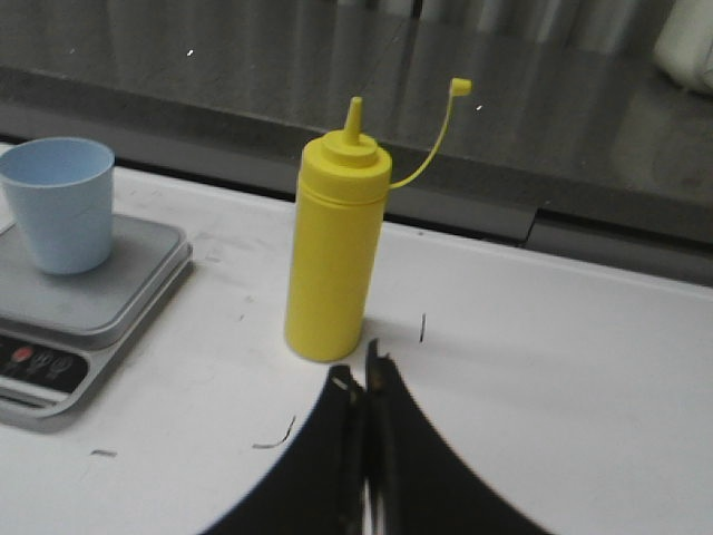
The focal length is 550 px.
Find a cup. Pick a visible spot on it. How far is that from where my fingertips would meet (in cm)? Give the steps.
Where the fingertips would meet: at (367, 405), depth ≈ 11.7 cm
Cup: at (61, 204), depth ≈ 37.8 cm
Ahead = object depth − fingertip depth = 37.8 − 11.7 = 26.1 cm
Right of the fingertips ≈ -20.2 cm
Down from the fingertips ≈ -6.6 cm
Straight-line distance = √(ahead² + right² + down²) = √(26.1² + (-20.2)² + (-6.6)²) = 33.7 cm
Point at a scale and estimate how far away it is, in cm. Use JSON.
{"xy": [90, 307], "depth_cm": 40.1}
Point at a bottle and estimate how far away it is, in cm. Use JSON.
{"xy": [331, 244], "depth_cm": 37.1}
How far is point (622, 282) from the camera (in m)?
0.59
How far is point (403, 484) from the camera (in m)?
0.07
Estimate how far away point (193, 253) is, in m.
0.53
